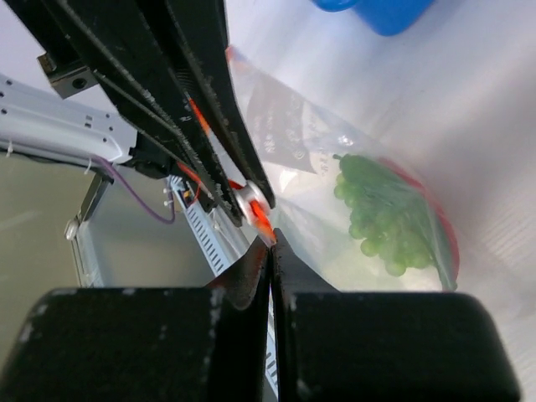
Prompt: Should you shift left or right to be lined up with the light-green grapes at pixel column 385, row 218? Answer in JSON.
Response: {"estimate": "right"}

Prompt: What left-right shift would put the TCP in line with the bag at pixel column 306, row 138? Report lengths in metres. Answer in JSON. Use signs: + is left.
Response: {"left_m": -0.050}

Prompt: Figure out the distance from the fingertips to the slider at pixel column 249, row 201. Report lengths in metres. Answer in JSON.
Response: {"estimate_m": 0.024}

Prompt: Please estimate how far the light-green grapes at pixel column 385, row 218 lies ahead of the gripper tips along its pointing axis. Report lengths in metres. Answer in JSON.
Response: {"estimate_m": 0.133}

Prompt: Give me the fingertip distance to the zipper at pixel column 262, row 219. Report lengths in metres. Answer in JSON.
Response: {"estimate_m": 0.017}

